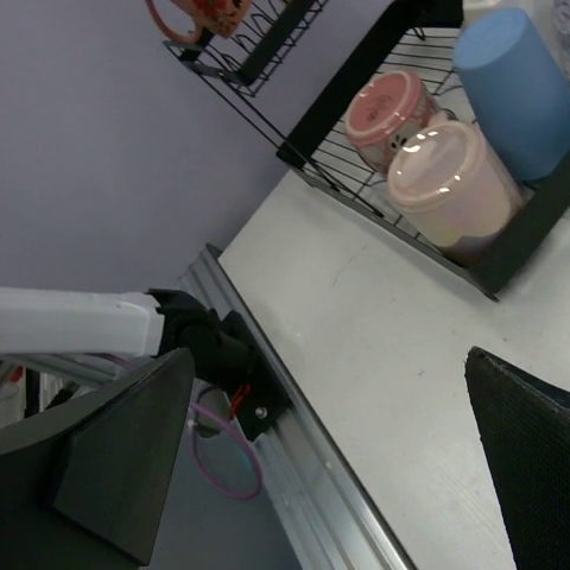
If this photo were flipped left to right, would the pink cup near [394, 107] appear to the left or right of the blue cup near [531, 119]?
[A] left
[B] right
Answer:
B
Could a small rightward step, from the camera's view, help line the gripper up with the pink cup near [394, 107]?
[A] no
[B] yes
Answer:
B
Which image direction, right or left, takes a centred tool away from the blue cup near [531, 119]?
[A] right
[B] left
Answer:
B
